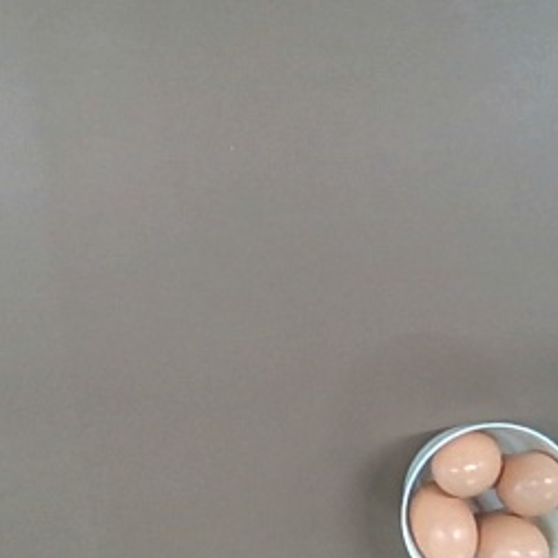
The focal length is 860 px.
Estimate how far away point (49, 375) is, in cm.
57.5
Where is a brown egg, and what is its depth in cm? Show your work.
Pixel: (512, 550)
Edge pixels: (479, 545), (548, 545)
Span in pixels = 548 - 479 = 69 px
Physical span ~ 4.3 cm
Distance = focal length * physical span / span in pixels = 860 * 4.3 / 69 = 53.6 cm
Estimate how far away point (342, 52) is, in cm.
55.9
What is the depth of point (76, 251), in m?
0.567
